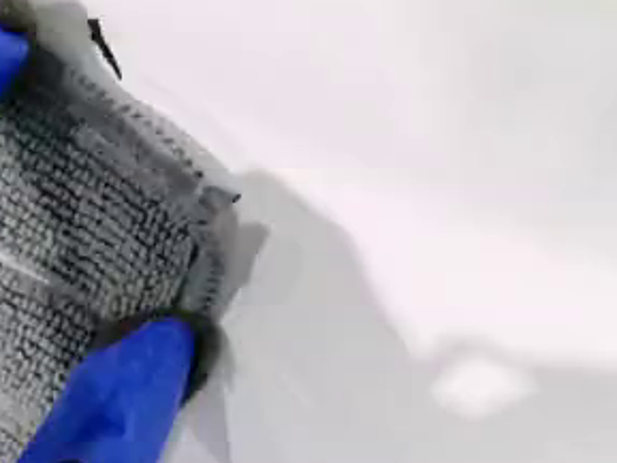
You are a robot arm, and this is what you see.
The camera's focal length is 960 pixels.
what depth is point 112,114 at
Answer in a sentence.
Point 112,114 sits 12.2 centimetres from the camera.

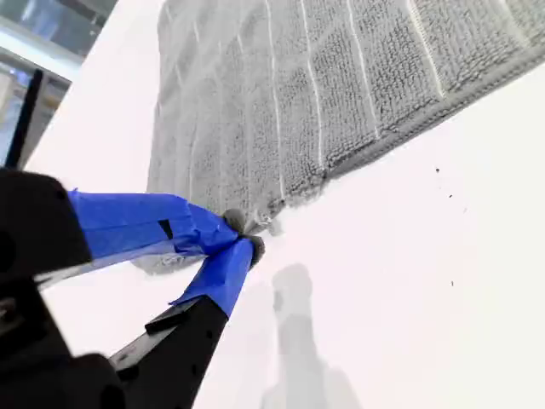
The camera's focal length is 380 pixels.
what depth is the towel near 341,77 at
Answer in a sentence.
The towel near 341,77 sits 15.6 centimetres from the camera.

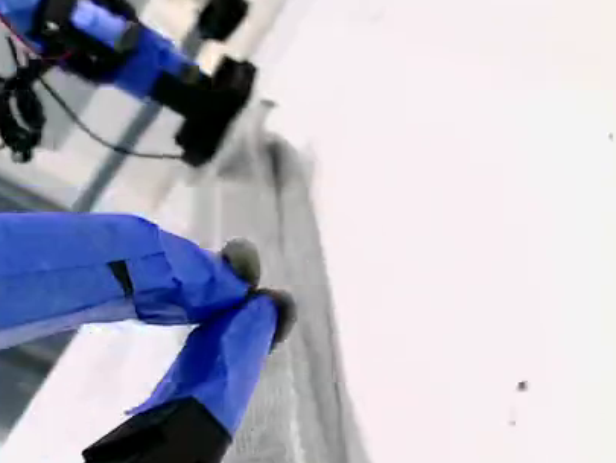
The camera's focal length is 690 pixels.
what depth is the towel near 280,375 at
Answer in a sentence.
The towel near 280,375 sits 26.1 centimetres from the camera.

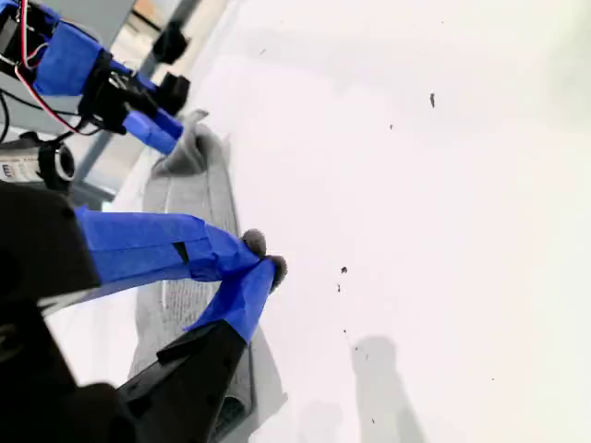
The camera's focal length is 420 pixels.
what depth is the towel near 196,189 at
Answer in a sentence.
The towel near 196,189 sits 33.5 centimetres from the camera.

